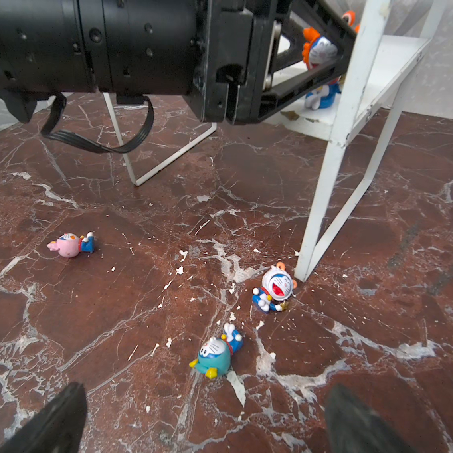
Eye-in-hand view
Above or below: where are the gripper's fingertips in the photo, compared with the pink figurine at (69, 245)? Below
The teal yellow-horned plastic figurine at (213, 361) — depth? 0.225 m
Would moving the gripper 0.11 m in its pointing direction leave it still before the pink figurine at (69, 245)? Yes
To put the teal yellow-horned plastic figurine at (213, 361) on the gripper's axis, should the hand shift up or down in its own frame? Down
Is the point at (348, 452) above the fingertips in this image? No
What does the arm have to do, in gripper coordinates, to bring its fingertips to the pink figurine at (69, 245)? Left 0.159 m, down 0.066 m, forward 0.234 m
